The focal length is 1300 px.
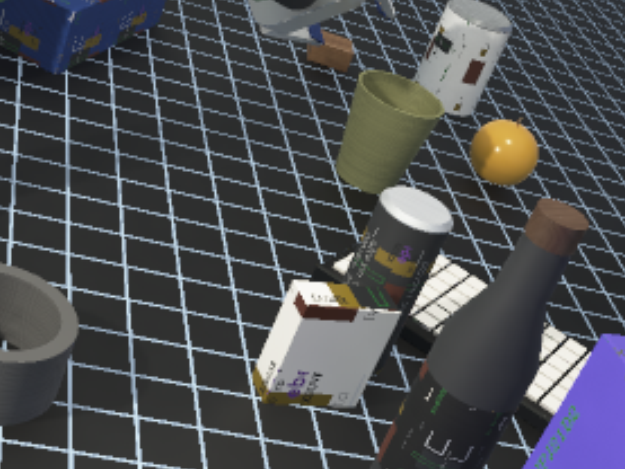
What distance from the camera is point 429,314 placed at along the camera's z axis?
3.292ft

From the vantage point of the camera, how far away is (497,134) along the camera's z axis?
1.266 meters

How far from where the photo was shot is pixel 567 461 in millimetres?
483

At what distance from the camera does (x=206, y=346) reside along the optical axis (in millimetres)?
890

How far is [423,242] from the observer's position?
0.863 m

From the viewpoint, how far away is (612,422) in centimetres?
46.3

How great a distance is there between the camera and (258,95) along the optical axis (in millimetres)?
1272

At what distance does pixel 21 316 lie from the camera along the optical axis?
2.642ft
